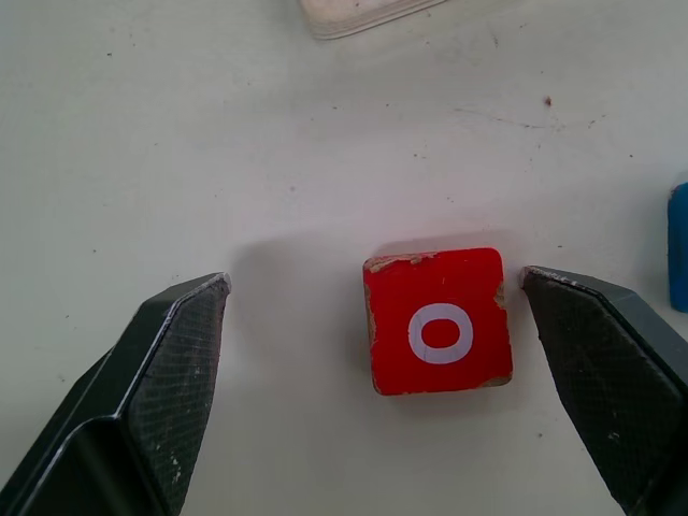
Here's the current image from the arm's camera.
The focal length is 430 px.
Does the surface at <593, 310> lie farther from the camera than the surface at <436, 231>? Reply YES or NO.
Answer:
NO
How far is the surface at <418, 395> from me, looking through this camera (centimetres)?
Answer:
10.3 cm
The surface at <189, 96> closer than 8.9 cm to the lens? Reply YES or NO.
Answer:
NO
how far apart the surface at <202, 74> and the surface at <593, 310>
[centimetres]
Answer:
10.9 cm
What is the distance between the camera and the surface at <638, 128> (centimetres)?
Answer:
10.4 cm
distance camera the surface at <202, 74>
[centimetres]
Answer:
11.5 cm
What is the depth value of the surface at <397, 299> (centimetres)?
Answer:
9.7 cm
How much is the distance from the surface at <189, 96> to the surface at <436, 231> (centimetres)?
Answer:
7.6 cm
